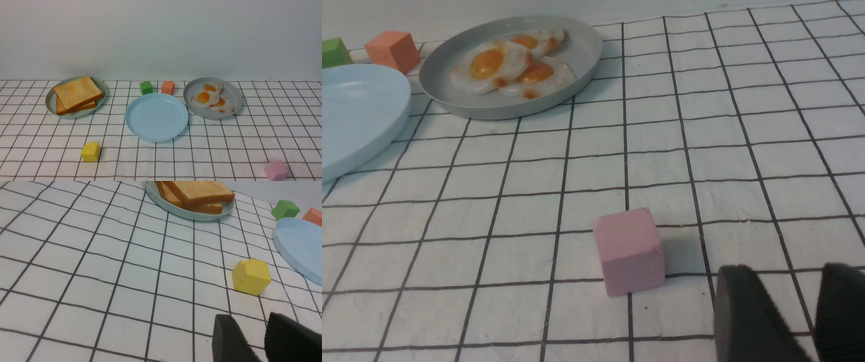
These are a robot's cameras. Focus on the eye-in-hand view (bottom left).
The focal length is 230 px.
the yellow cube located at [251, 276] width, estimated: 52 millimetres
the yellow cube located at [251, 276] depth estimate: 296 millimetres
